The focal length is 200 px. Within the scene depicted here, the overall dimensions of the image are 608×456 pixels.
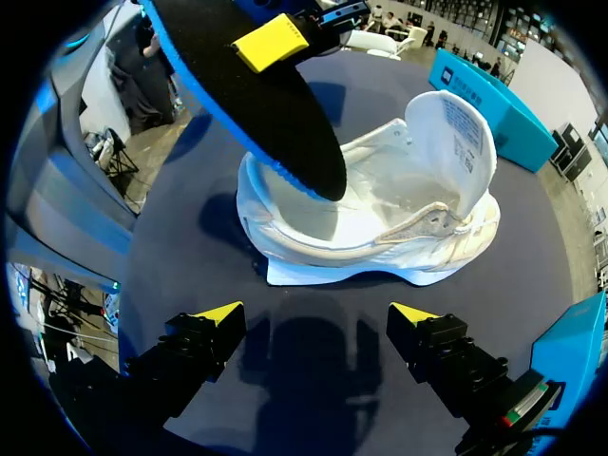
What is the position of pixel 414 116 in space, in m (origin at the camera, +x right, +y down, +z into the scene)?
(0.064, -0.078, 0.104)

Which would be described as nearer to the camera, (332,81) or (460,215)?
(460,215)

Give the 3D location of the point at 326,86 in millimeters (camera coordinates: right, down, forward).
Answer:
(21, -332, 364)

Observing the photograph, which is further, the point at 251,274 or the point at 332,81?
the point at 332,81

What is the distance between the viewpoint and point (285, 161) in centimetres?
7.7

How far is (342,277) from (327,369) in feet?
0.299

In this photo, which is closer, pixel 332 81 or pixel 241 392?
pixel 241 392

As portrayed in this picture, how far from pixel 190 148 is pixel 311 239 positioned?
1.023 feet

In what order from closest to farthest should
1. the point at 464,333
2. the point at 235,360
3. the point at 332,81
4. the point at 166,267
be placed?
the point at 464,333 → the point at 235,360 → the point at 166,267 → the point at 332,81

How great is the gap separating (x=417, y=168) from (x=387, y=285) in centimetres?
11.7

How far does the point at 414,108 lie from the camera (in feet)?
0.324

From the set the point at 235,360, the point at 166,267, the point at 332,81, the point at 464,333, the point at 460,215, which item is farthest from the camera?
the point at 332,81

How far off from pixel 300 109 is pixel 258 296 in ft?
0.544

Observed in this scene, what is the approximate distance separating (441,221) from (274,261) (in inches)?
5.26

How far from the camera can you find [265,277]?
0.192 m

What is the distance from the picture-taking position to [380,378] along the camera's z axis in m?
0.151

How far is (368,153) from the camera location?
143 millimetres

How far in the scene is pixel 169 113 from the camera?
1539mm

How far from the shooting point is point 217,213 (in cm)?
22.3

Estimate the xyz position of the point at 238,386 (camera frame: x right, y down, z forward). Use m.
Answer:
(-0.078, 0.151, 0.144)

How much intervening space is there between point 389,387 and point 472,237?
16.7 centimetres

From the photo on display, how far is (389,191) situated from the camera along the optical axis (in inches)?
6.35

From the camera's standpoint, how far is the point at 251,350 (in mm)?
162
